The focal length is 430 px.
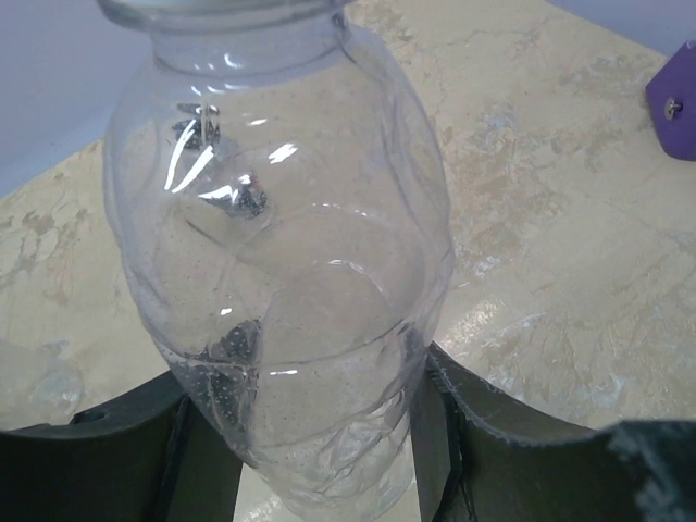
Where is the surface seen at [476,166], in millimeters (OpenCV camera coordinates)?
(134, -107, 464)

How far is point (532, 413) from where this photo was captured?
77 mm

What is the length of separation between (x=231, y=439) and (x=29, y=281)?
1.587 feet

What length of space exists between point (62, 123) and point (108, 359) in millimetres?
346

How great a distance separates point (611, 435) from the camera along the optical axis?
0.038 meters

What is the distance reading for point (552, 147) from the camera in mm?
464

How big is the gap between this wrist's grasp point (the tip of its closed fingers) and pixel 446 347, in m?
0.250

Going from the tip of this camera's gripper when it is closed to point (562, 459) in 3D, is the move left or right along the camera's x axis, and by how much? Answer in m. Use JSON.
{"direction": "right", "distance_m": 0.029}

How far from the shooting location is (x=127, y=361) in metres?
0.406

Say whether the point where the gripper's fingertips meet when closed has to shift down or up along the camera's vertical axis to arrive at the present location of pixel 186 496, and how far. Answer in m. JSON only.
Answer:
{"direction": "down", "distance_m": 0.020}

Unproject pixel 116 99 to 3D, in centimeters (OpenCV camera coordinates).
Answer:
(-32.7, -22.7, 57.7)

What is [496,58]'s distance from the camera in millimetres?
541

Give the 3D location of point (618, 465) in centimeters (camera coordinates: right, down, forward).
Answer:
(2.3, 1.7, 3.6)

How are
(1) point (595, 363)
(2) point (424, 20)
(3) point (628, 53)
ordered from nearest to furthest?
1. (1) point (595, 363)
2. (3) point (628, 53)
3. (2) point (424, 20)

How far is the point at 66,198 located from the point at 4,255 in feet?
0.302

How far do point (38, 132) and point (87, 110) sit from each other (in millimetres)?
65

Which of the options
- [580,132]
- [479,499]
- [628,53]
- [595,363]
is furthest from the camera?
[628,53]

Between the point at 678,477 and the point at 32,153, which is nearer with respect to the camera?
the point at 678,477

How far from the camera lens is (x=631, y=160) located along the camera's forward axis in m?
0.445

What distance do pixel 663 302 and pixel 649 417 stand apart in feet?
0.340

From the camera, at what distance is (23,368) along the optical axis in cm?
41.6

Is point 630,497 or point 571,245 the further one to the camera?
point 571,245

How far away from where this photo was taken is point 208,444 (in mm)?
92

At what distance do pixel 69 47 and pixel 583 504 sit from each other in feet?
2.161

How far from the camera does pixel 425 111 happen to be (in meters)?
0.511

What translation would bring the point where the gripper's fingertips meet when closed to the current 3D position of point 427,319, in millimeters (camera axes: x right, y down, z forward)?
(76, 26, 246)

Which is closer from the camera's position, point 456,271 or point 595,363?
point 595,363
